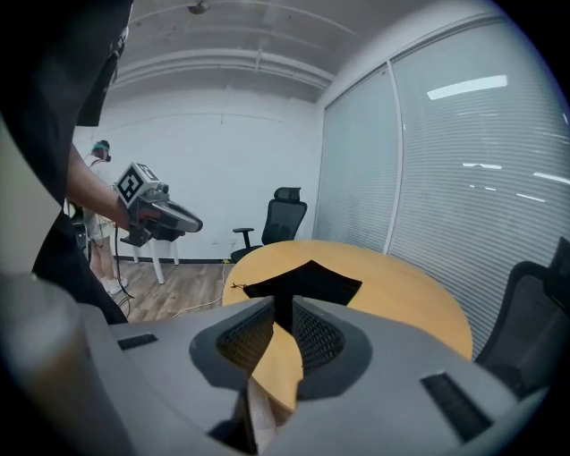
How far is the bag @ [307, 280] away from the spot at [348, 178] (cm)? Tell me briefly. The bag @ [307, 280] and the spot at [348, 178] are 113.6 cm apart.
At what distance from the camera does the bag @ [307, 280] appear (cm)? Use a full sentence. Along the camera's viewing axis, the bag @ [307, 280] is 46.4 cm out.
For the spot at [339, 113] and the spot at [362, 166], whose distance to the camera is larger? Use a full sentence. In terms of distance to the camera, between the spot at [339, 113] and the spot at [362, 166] the larger belongs to the spot at [339, 113].
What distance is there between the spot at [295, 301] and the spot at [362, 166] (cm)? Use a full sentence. The distance separating the spot at [295, 301] and the spot at [362, 166] is roughly 128.4 cm.
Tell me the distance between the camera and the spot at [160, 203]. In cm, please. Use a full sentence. The estimated depth of the spot at [160, 203] from the camera is 21.2 cm.
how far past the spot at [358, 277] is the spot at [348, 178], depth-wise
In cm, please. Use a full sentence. In this image, the spot at [348, 178] is behind the spot at [358, 277] by roughly 70.3 cm.
